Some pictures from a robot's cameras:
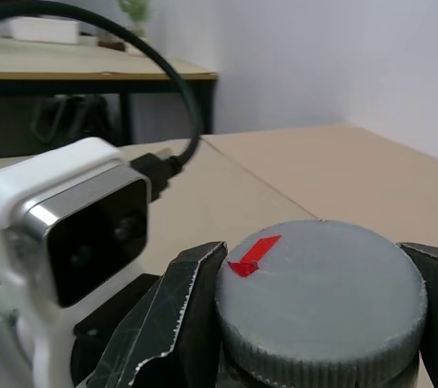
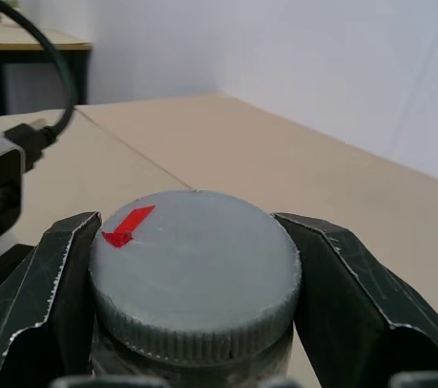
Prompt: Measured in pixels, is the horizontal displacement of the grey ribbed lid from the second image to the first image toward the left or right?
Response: right

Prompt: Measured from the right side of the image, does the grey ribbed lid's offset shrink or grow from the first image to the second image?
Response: grow

